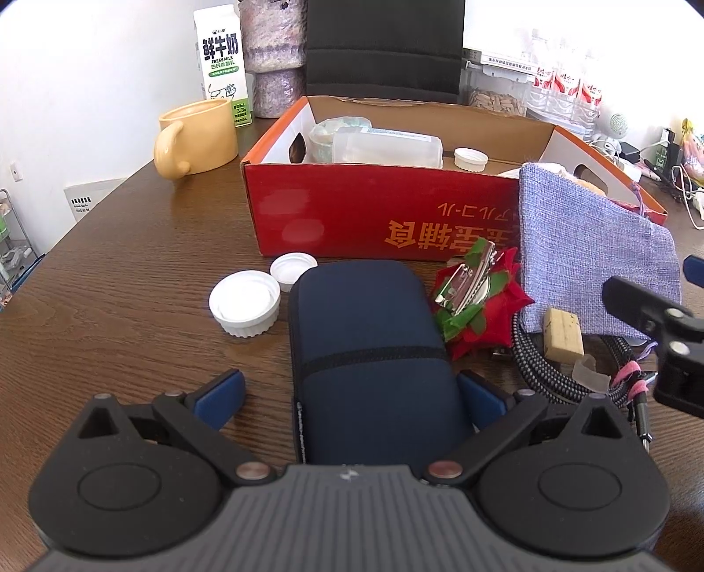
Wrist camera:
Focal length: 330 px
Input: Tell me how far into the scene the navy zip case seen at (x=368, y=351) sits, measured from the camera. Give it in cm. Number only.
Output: 13.6
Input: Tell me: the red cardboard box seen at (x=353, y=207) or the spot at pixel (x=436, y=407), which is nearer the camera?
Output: spot at pixel (x=436, y=407)
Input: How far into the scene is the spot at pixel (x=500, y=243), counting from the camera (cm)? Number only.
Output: 20.6
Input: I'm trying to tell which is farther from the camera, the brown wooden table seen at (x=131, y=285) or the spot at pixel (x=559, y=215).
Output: brown wooden table seen at (x=131, y=285)
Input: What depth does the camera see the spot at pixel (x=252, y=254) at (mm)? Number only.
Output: 233
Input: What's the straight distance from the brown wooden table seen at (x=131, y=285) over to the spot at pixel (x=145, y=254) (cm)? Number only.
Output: 3.8
